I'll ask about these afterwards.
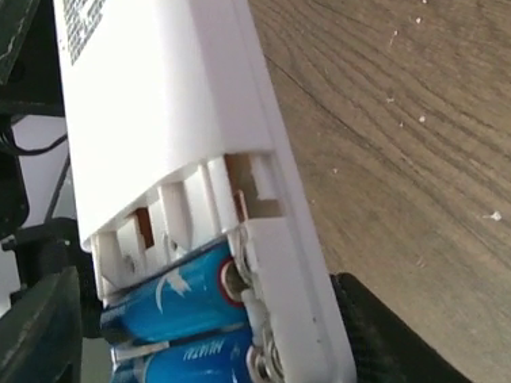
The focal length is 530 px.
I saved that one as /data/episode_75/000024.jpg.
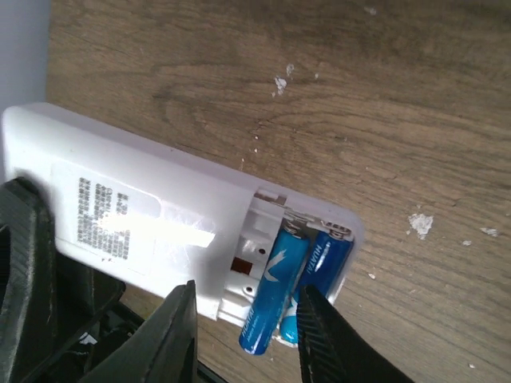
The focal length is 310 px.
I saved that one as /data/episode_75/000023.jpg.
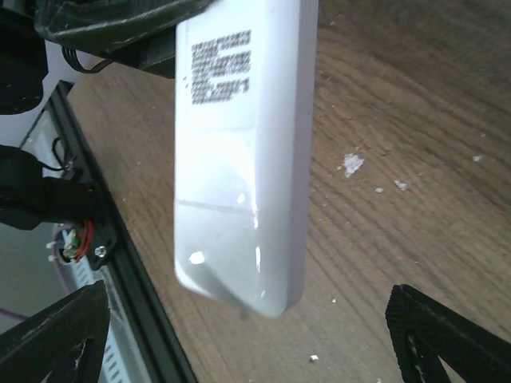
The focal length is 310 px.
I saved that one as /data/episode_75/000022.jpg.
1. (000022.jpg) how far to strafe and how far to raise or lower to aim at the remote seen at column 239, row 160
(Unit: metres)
left 0.006 metres / up 0.038 metres
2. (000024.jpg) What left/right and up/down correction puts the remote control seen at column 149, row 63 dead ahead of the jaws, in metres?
left 0.012 metres / up 0.043 metres
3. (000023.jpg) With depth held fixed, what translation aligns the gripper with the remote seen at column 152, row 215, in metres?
left 0.034 metres / up 0.022 metres
